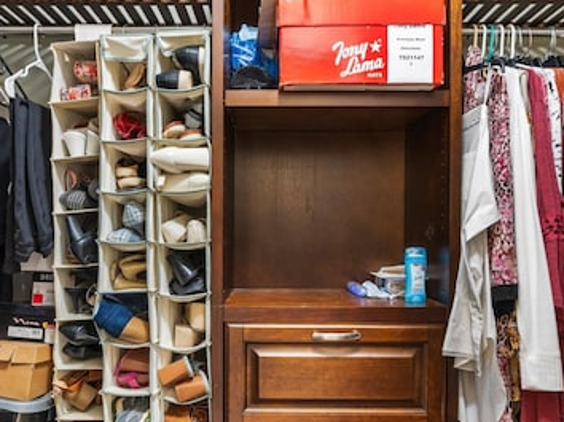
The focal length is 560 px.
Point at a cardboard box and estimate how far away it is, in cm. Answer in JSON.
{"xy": [362, 40], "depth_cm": 126.3}
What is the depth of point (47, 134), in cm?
149.7
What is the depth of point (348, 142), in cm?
165.5
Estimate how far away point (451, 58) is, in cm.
130.9
